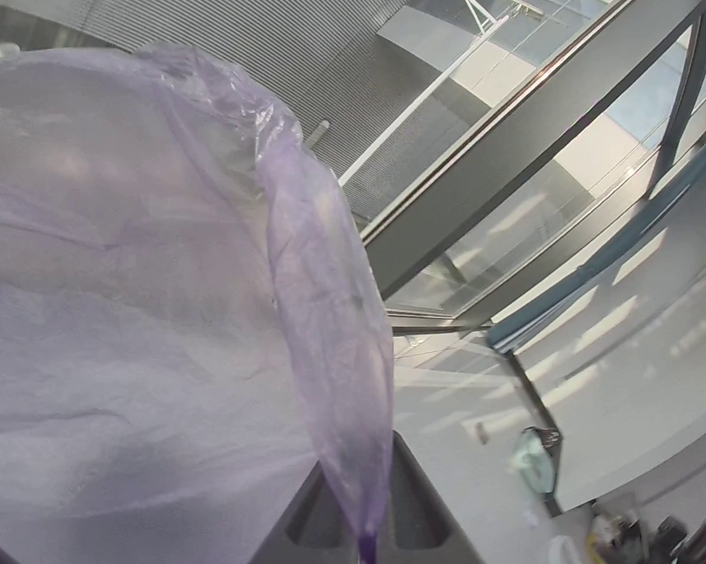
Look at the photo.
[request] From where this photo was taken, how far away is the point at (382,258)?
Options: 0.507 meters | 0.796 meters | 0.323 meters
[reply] 0.796 meters
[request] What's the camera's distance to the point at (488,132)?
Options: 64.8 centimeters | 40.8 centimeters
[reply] 64.8 centimeters
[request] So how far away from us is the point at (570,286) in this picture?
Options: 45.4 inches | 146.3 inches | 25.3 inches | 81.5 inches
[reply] 81.5 inches
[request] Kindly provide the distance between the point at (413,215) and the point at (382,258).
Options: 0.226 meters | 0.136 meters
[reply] 0.136 meters
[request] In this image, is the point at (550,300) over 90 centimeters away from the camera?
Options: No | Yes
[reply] Yes
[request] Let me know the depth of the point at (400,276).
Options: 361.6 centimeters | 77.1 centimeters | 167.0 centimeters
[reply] 77.1 centimeters
